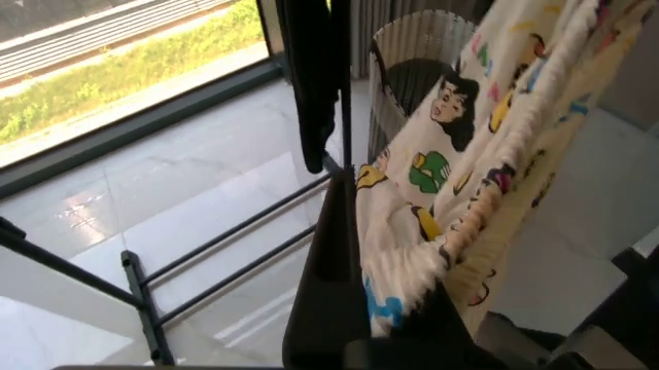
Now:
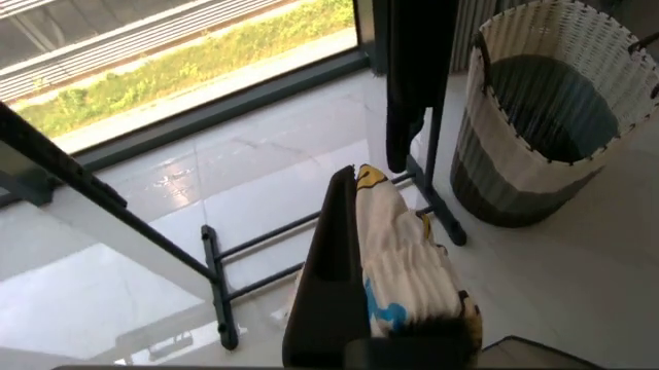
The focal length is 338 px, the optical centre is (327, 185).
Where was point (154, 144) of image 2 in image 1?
[54, 172]
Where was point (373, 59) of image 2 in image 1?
[285, 68]
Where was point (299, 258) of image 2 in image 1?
[231, 269]
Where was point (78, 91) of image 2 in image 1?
out of view
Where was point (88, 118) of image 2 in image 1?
out of view
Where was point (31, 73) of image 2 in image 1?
out of view
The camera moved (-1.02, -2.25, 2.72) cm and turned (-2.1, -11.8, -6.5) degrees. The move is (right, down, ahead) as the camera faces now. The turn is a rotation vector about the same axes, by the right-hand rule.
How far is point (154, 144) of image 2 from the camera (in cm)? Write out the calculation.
In image 1: (54, 172)
Lens distortion: small
Without the rotation = (54, 172) rotated by (2.1, 11.8, 6.5) degrees = (156, 139)
Disparity in y = 139 - 144 = -5 px, too small to triangulate
Depth ≈ 112.5 cm
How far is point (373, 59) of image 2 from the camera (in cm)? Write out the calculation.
In image 1: (285, 68)
Lens distortion: small
Without the rotation = (285, 68) rotated by (2.1, 11.8, 6.5) degrees = (369, 54)
Disparity in y = 54 - 59 = -5 px, too small to triangulate
Depth ≈ 110.3 cm
